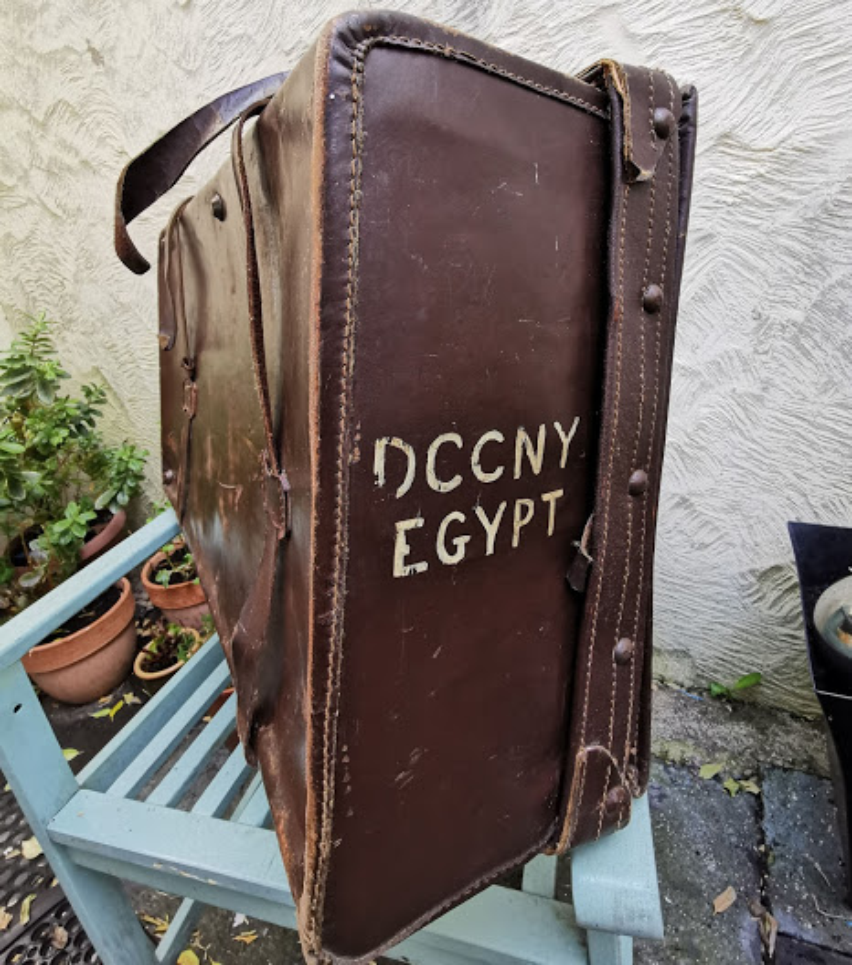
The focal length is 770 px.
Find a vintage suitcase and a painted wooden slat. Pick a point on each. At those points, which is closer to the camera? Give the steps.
Vintage suitcase: pixel (423, 445), depth ≈ 34.0 cm
Painted wooden slat: pixel (174, 843), depth ≈ 54.1 cm
Comparison: 34.0 < 54.1
Closer to the camera: vintage suitcase
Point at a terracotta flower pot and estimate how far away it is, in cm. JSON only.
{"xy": [88, 655], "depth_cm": 114.3}
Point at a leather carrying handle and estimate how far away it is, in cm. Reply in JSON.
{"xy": [176, 159], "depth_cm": 47.9}
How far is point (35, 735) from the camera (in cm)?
56.2
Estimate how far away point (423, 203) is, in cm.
31.8
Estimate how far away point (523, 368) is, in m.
0.358
